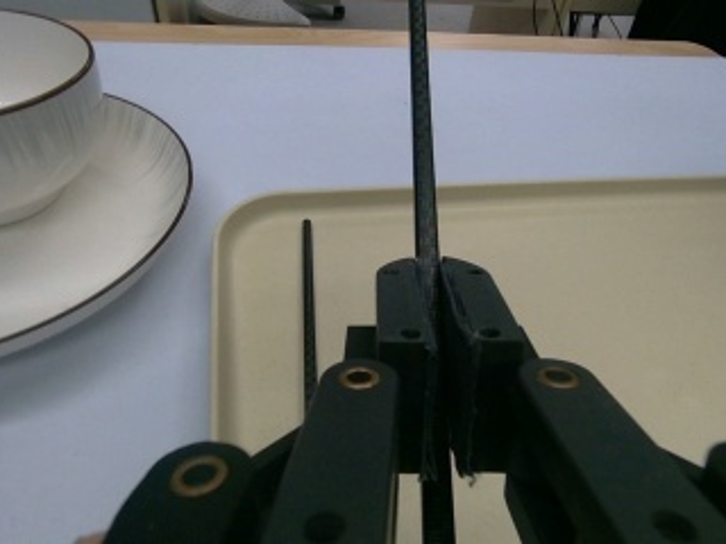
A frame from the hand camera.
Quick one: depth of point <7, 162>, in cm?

18.6 centimetres.

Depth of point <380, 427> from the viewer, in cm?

5.7 centimetres.

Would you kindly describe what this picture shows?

A black gripper holds a thin dark stick above a beige tray where a similar stick lies, with a white bowl and plate to the left on a pale tabletop.

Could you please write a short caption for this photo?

Robot gripper holding a chopstick over a tray

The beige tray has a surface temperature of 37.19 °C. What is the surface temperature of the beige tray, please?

The beige tray's surface temperature is 37.19 °C.

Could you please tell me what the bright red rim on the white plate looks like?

The plate's rim is dark brown, not red.

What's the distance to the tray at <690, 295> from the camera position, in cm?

24.7 centimetres.

